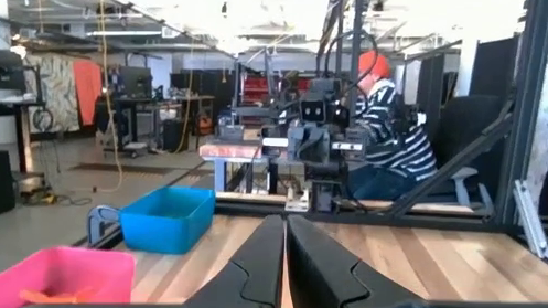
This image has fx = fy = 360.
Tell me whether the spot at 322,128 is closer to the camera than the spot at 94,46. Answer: Yep.
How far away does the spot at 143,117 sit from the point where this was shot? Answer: 5.88 meters.
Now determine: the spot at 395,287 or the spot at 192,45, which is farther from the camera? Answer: The spot at 192,45.
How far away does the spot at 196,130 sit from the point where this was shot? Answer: 5.96 meters.
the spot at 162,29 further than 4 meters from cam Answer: Yep.
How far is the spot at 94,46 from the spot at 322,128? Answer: 5.89 meters.
